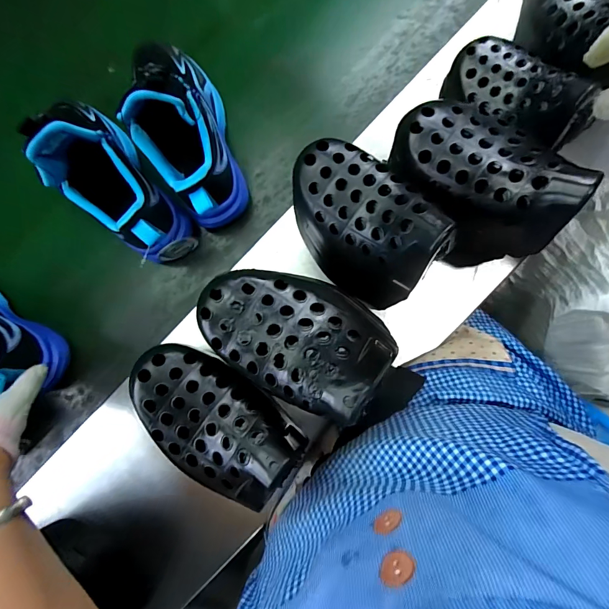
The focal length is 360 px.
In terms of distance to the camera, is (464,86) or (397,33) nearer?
(464,86)

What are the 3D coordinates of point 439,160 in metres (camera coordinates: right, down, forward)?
(0.108, -0.116, 0.288)

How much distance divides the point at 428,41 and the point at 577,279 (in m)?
0.371

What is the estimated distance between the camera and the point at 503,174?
0.271 m

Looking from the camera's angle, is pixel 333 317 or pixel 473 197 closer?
pixel 333 317

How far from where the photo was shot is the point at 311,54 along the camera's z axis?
0.506 m

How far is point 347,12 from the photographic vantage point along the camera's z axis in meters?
0.513

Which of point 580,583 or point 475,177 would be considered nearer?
point 580,583

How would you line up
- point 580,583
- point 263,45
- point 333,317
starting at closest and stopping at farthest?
point 580,583 → point 333,317 → point 263,45

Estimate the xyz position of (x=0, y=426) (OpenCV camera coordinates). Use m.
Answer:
(-0.273, 0.110, 0.322)

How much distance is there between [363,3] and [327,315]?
51.6cm

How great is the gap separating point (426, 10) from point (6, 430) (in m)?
0.659

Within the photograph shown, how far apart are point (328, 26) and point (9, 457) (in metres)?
0.637

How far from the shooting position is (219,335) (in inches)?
10.14

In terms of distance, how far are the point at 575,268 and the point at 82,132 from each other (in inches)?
24.82

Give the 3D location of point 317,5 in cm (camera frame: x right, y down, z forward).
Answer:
(1.9, -42.3, 50.6)

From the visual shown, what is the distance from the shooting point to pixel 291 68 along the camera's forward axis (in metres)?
0.494

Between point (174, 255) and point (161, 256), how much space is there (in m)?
0.015

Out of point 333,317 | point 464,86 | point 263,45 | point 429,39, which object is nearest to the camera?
point 333,317

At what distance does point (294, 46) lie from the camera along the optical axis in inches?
19.81

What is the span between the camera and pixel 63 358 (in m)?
0.456

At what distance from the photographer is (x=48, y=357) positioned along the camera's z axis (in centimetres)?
43.6

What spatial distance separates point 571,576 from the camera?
14.1 cm
